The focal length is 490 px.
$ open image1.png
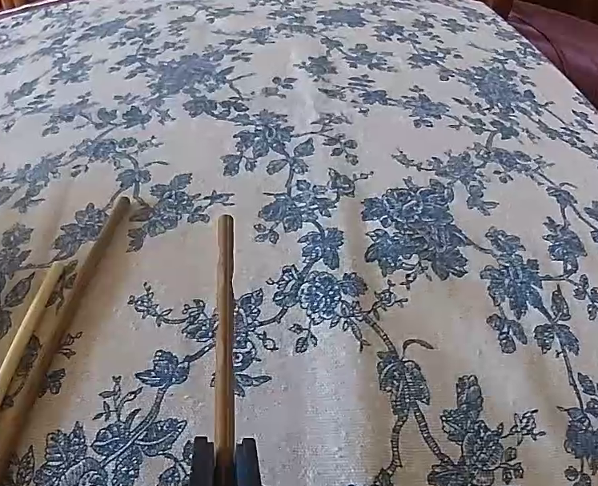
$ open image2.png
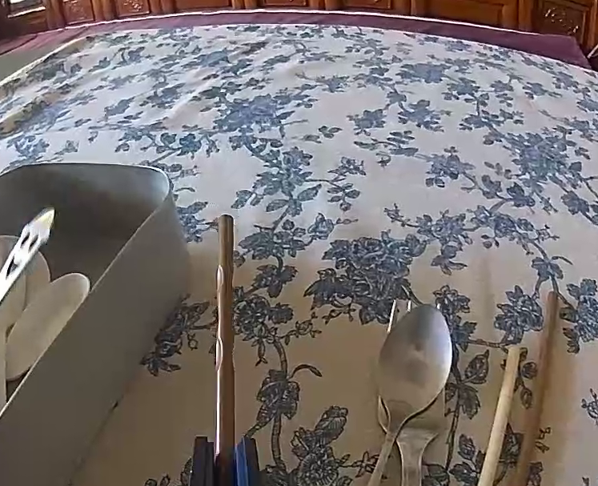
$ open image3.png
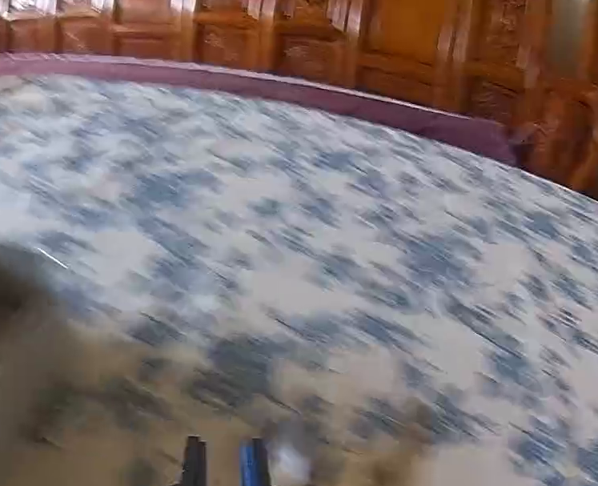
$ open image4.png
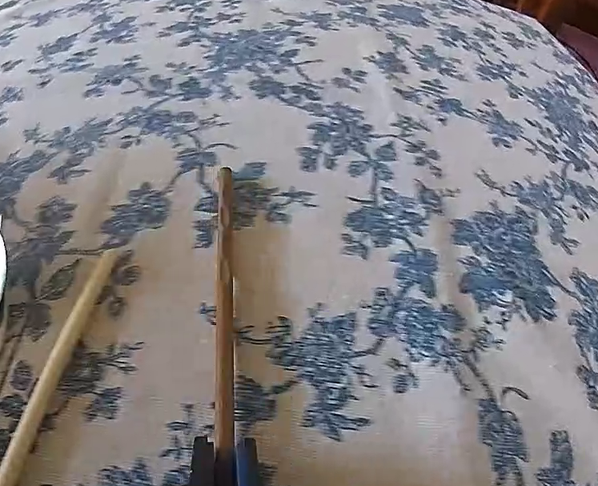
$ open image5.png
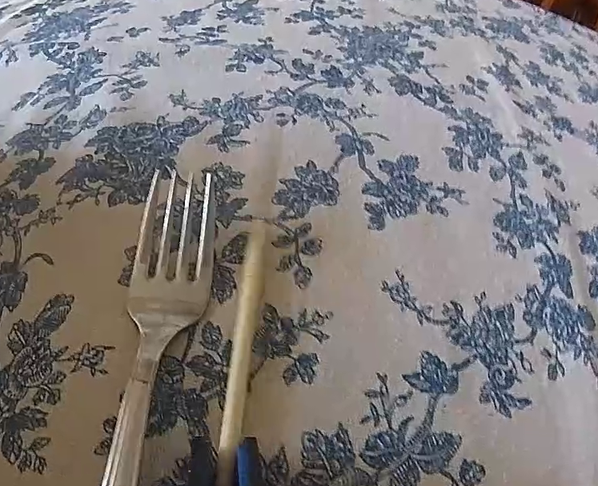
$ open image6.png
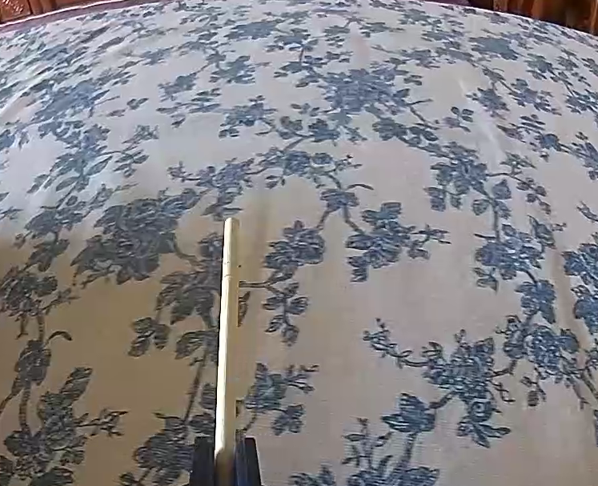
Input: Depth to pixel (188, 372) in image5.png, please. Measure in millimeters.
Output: around 138 millimetres
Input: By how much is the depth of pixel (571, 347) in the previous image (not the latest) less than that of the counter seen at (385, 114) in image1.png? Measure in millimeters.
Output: 134 millimetres
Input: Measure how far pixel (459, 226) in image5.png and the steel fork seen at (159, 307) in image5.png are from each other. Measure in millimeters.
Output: around 123 millimetres
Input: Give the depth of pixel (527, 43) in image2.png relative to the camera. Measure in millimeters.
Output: around 942 millimetres
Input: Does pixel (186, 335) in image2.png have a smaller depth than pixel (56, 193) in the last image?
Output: yes
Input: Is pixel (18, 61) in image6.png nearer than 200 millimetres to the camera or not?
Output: no
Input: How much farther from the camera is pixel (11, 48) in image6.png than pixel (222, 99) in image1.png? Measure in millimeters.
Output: 225 millimetres
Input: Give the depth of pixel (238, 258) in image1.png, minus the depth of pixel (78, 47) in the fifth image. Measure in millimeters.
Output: -80 millimetres
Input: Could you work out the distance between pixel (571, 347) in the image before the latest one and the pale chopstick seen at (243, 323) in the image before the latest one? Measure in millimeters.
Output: around 121 millimetres
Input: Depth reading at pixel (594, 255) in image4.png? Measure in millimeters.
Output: around 212 millimetres
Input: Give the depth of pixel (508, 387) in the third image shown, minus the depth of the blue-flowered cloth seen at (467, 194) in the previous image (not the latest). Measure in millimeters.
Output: 65 millimetres
